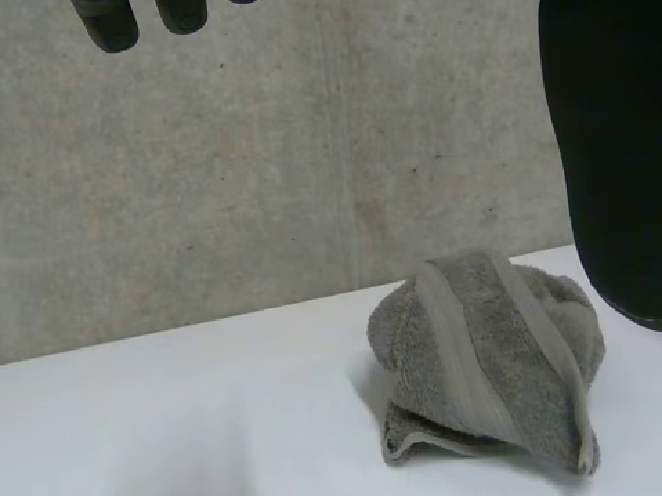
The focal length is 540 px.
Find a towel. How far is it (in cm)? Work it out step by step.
Pixel: (488, 343)
Opposite edges: (376, 355), (598, 366)
Span in pixels = sqrt((598 - 376)^2 + (366 - 355)^2) = 222 px
Actual span: about 17.2 cm
Distance = focal length * actual span / span in pixels = 540 * 17.2 / 222 = 41.8 cm
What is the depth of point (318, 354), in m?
0.586
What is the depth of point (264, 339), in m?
0.638
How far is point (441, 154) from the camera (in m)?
0.753
